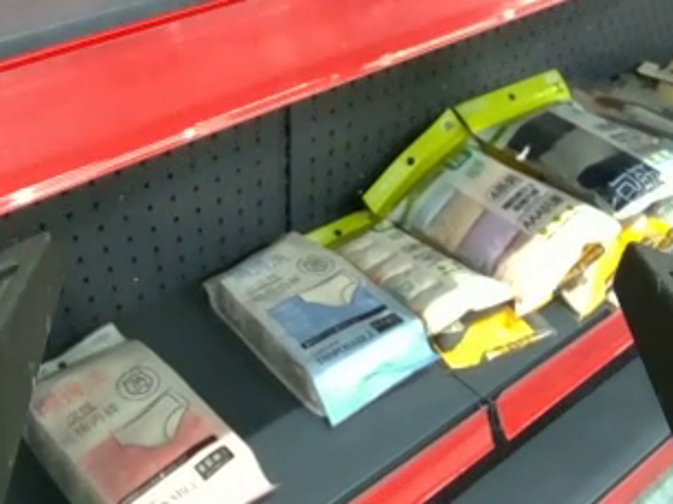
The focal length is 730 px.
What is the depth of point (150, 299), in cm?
77.2
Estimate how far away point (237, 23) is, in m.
0.252
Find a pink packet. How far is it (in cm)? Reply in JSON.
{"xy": [137, 465], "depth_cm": 56.6}
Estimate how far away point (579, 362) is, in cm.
70.8
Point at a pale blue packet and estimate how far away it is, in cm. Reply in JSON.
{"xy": [323, 329], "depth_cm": 65.2}
